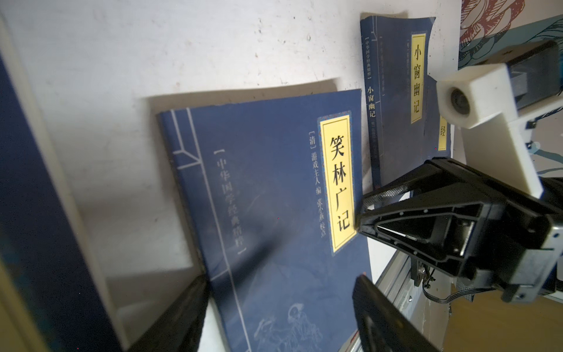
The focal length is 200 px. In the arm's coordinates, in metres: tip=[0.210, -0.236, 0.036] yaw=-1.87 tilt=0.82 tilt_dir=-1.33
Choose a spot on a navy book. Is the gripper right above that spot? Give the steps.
Navy book: pixel (266, 160)
Going straight down, the gripper lands at: (257, 271)
Gap right in the picture ~ 0.004 m
Gap up in the picture ~ 0.056 m
Picture right, in the arm's axes = (cos(yaw), sin(yaw)) = (cos(-1.87), sin(-1.87)) = (-0.295, -0.956)
Picture up, in the arm's axes = (-sin(yaw), cos(yaw)) = (0.956, -0.295)
Move = gap right * picture right + gap up * picture up = 0.004 * (-0.295, -0.956) + 0.056 * (0.956, -0.295) = (0.052, -0.020) m
New position = tip + move = (0.210, -0.236) + (0.052, -0.020) = (0.262, -0.256) m
Distance to move = sqrt(0.052**2 + (-0.020)**2) = 0.056 m
Lined up (within 0.02 m)? 0.056 >= 0.02, so no
